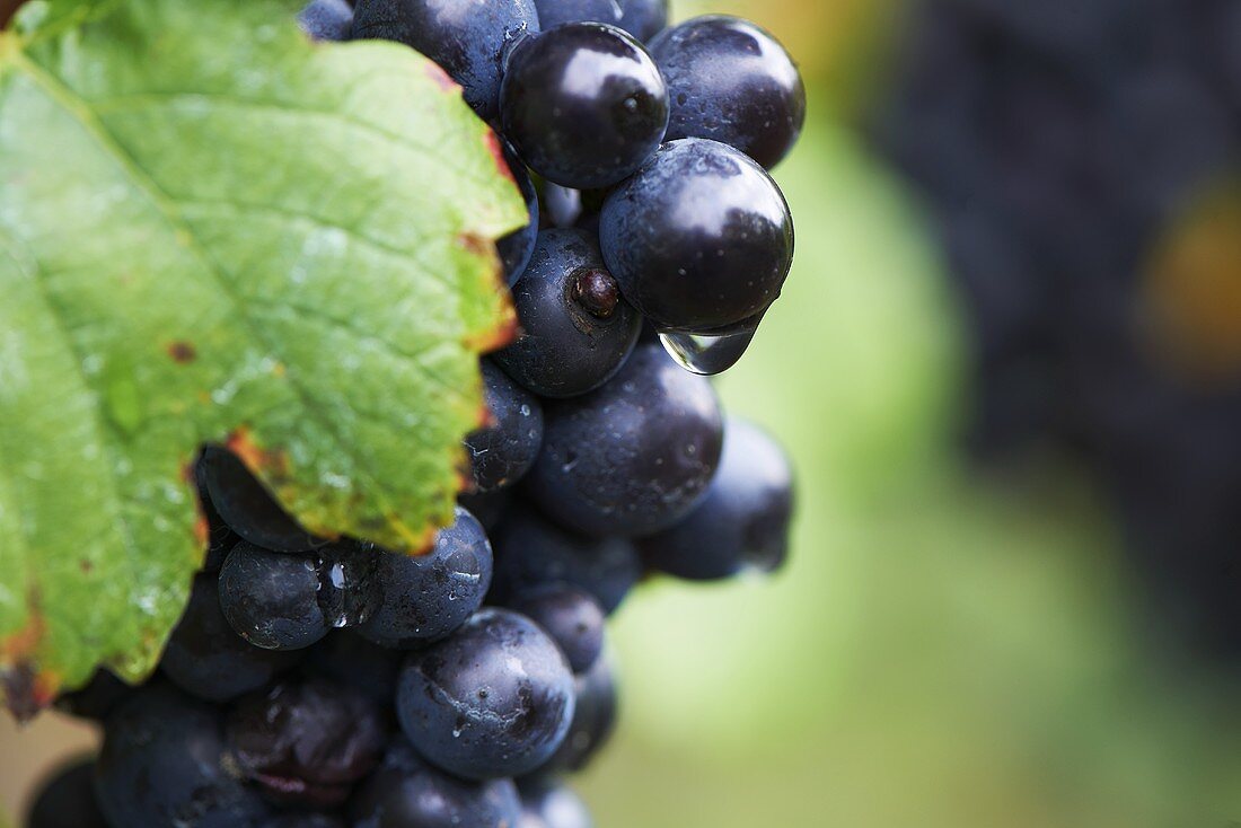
the dark purple grape seen at (630, 449) width across: 0.6 inches
the hanging water droplet camera range: 4.9 inches
